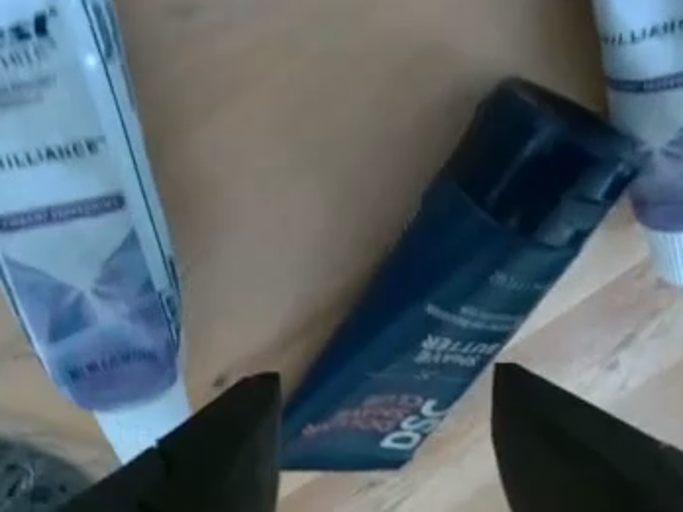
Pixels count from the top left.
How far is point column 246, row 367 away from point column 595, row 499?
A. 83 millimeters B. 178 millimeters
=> A
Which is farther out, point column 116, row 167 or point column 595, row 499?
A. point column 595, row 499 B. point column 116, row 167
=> B
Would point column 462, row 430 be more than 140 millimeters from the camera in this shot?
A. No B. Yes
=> B
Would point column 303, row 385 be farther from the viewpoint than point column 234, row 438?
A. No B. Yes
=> B
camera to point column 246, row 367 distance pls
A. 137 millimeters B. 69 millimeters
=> A
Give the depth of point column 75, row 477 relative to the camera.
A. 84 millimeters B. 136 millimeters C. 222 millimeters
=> B
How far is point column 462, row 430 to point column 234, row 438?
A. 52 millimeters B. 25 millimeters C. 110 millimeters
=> C
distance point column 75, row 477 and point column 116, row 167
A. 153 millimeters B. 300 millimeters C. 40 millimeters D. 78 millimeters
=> D
